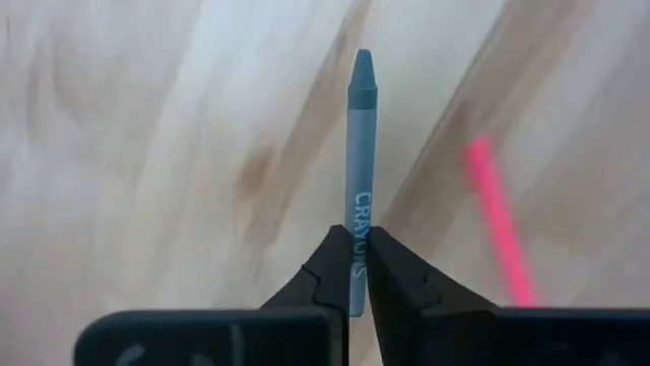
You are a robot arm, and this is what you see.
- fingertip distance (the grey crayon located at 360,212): 0.018 m
